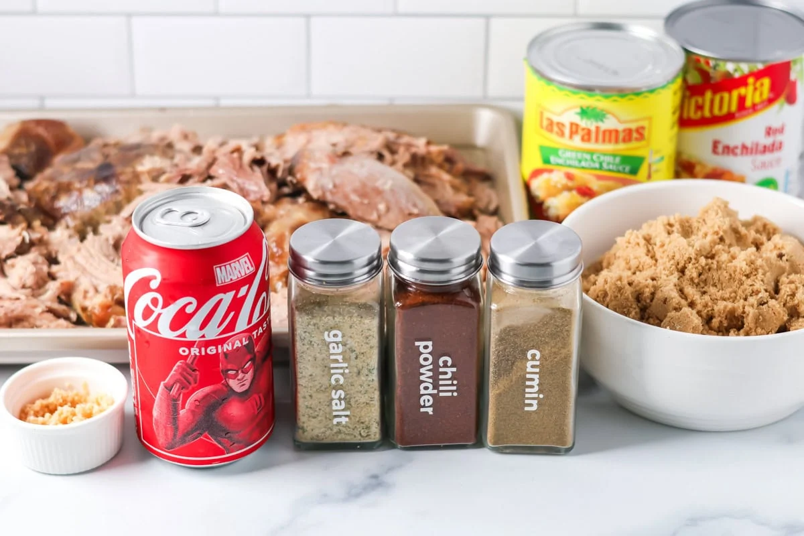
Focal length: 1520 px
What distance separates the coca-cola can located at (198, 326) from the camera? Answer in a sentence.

The range from the camera to the coca-cola can located at (198, 326) is 69.7 centimeters.

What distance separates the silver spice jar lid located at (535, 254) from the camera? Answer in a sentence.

The range from the camera to the silver spice jar lid located at (535, 254) is 70.9 centimeters.

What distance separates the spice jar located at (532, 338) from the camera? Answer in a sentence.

The range from the camera to the spice jar located at (532, 338) is 72.4 centimeters.

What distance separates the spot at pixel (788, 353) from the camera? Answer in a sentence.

The range from the camera to the spot at pixel (788, 353) is 73.1 centimeters.

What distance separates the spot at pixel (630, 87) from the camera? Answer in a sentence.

The range from the camera to the spot at pixel (630, 87) is 84.2 centimeters.

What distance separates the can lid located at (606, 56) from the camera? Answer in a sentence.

The range from the camera to the can lid located at (606, 56) is 88.2 centimeters.

